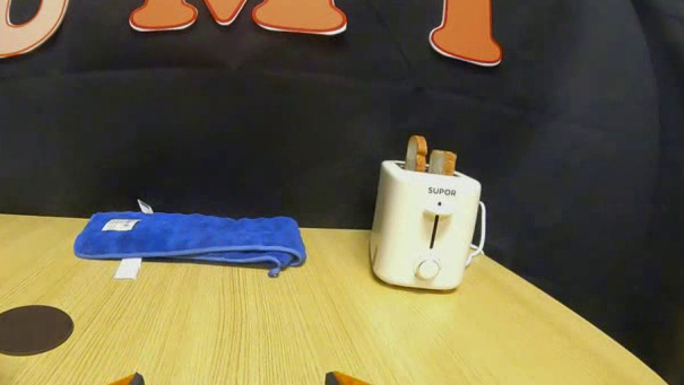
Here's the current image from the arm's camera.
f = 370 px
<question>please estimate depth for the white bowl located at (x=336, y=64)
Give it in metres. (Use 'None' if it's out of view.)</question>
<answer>None</answer>
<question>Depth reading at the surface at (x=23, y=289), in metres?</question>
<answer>0.289 metres.</answer>
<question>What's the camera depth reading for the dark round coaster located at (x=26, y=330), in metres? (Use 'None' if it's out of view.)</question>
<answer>0.218 metres.</answer>
